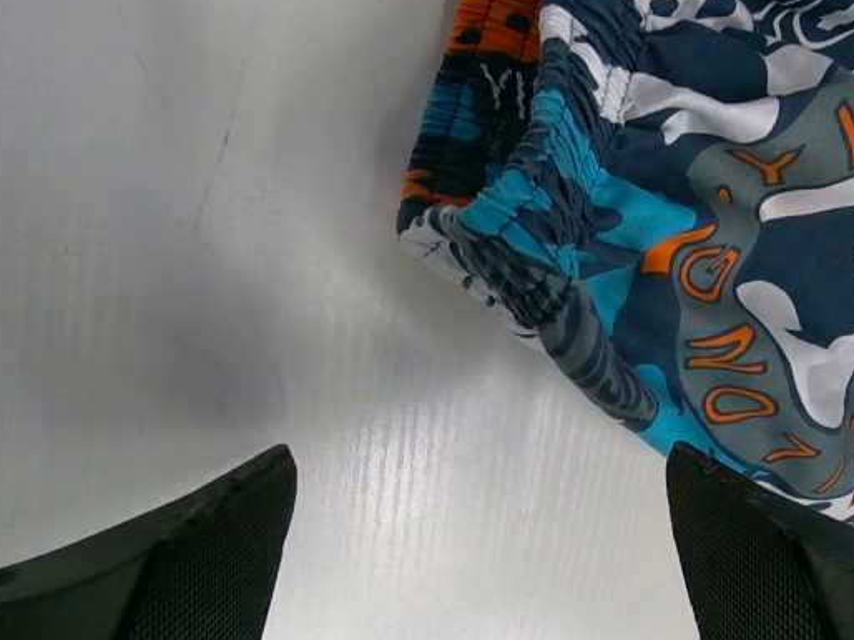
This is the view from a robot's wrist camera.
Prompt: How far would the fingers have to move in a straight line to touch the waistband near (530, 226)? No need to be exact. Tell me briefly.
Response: Something like 6 centimeters.

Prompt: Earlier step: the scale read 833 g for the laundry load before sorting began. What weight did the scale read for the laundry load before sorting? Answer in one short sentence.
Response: The scale read 833 g.

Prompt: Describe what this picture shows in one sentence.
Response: A patterned piece of clothing with a gathered elastic edge lies on a pale, shiny surface, with two dark gripper fingers at the bottom of the view.

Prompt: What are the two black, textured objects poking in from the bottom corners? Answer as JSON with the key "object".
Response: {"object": "gripper fingers"}

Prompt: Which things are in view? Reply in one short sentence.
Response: A multicoloured patterned garment, a pale surface and two black gripper fingers are in view.

